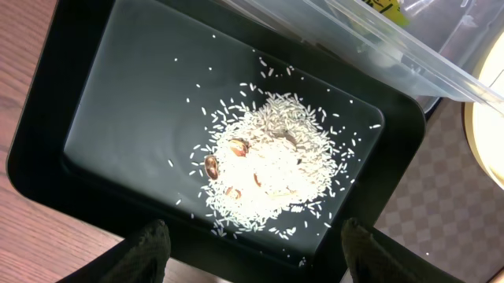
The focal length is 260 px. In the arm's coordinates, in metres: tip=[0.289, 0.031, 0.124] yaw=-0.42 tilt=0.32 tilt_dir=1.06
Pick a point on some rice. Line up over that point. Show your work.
Rice: pixel (268, 157)
Spot straight below the gripper: (248, 160)
Gap right in the image ≈ 0.016 m
Gap up in the image ≈ 0.003 m
Image right, in the arm's axes = (cos(yaw), sin(yaw)) = (cos(-0.42), sin(-0.42)) = (0.913, -0.408)
Image up, in the arm's axes = (-sin(yaw), cos(yaw)) = (0.408, 0.913)
Move = gap right · image right + gap up · image up = 0.016 · (0.913, -0.408) + 0.003 · (0.408, 0.913) = (0.016, -0.004) m
Target = tip + move = (0.289, 0.031) + (0.016, -0.004) = (0.305, 0.027) m
Distance to move = √(0.016² + (-0.004)²) = 0.016 m
Lined up already (within 0.02 m)? 0.016 < 0.02, so yes
